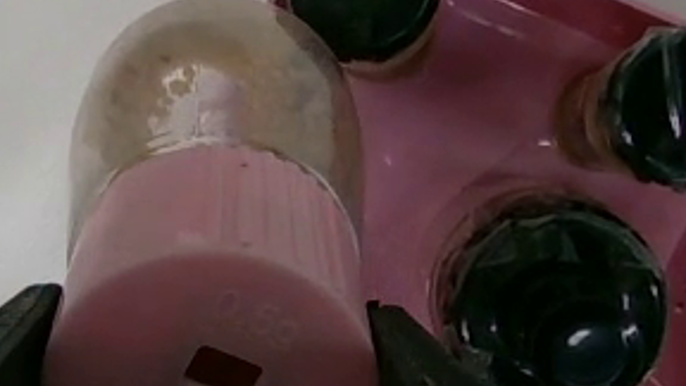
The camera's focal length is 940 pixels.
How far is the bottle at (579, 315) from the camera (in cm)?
23.3
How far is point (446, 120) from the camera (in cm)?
34.8
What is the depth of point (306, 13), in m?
0.25
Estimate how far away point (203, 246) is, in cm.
11.7
